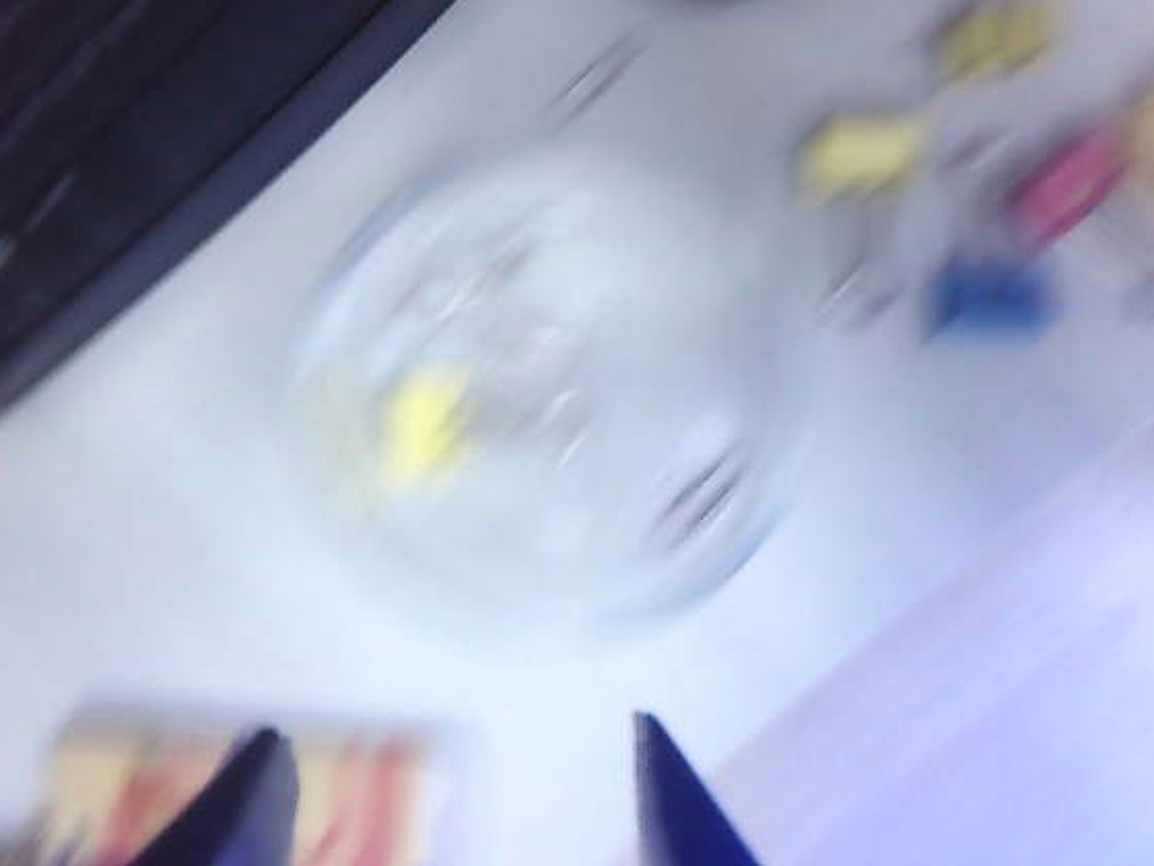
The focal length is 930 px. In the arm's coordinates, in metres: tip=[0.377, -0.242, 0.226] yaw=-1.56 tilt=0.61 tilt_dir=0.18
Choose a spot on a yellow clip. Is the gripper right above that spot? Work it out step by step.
Yellow clip: at (858, 155)
Spot straight below the gripper: (583, 574)
Gap right in the picture ≈ 0.068 m
Gap up in the picture ≈ 0.106 m
Picture right, in the arm's axes = (cos(yaw), sin(yaw)) = (cos(-1.56), sin(-1.56)) = (0.011, -1.000)
Picture up, in the arm's axes = (-sin(yaw), cos(yaw)) = (1.000, 0.011)
Move = gap right × picture right + gap up × picture up = 0.068 × (0.011, -1.000) + 0.106 × (1.000, 0.011) = (0.107, -0.067) m
Goal = tip + move = (0.377, -0.242) + (0.107, -0.067) = (0.484, -0.309) m
Length of the move = √(0.107² + (-0.067)²) = 0.126 m
Lined up (within 0.02 m)? 0.126 ≥ 0.02, so no
